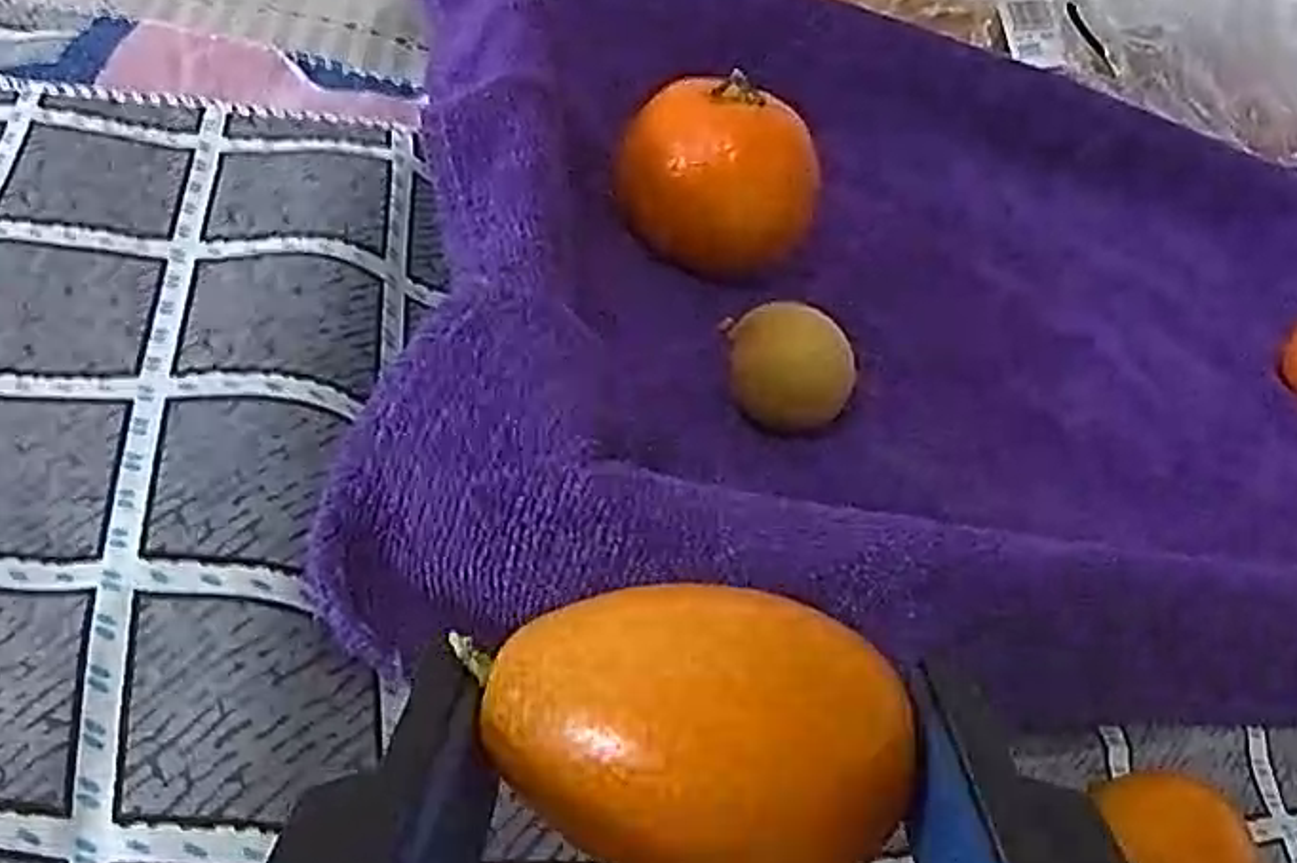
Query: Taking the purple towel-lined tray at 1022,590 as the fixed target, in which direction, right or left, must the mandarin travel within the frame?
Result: right
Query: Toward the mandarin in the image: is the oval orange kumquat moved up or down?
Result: up
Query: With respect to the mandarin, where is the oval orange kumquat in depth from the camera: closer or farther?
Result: closer
